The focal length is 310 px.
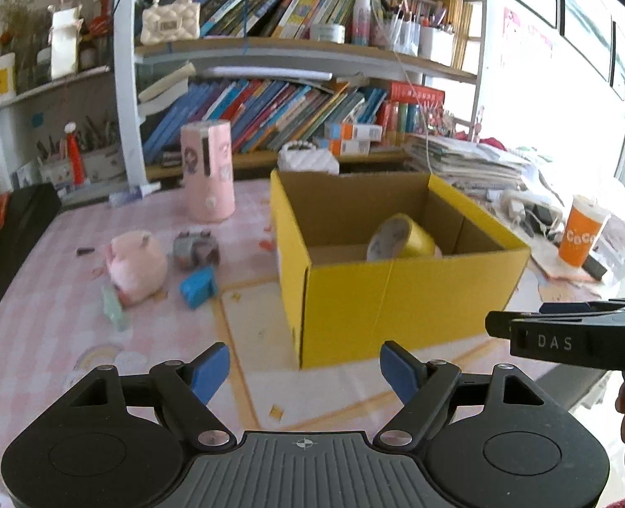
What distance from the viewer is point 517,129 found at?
1.286m

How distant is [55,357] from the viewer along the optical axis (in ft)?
0.798

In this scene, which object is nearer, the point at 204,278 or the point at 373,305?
the point at 373,305

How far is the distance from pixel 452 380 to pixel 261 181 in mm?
659

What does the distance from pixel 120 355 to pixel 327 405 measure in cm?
21.4

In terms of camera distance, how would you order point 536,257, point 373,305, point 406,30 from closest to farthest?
1. point 373,305
2. point 536,257
3. point 406,30

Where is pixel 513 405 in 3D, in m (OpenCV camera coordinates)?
(0.053, 0.038, 0.061)

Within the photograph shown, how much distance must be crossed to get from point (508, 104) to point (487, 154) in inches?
36.66

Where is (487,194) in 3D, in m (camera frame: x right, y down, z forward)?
(0.443, -0.157, 0.689)

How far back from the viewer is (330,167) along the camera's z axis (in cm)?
67.1

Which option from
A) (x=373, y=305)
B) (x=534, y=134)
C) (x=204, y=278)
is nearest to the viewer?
(x=373, y=305)

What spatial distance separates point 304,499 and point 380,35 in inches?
33.37

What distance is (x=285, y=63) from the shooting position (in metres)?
0.718

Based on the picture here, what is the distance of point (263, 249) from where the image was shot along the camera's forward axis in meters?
0.446

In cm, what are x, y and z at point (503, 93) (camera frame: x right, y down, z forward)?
(91.0, -78.0, 113.8)

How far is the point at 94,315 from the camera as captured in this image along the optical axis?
306 mm

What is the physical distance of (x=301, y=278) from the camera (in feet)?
0.788

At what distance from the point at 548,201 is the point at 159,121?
3.160 feet

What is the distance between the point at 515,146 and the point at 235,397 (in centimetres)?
173.4

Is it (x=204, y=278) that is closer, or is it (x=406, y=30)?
(x=204, y=278)

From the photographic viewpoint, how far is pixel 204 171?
0.453 metres

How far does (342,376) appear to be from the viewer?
273 mm

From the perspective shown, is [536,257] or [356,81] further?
[356,81]
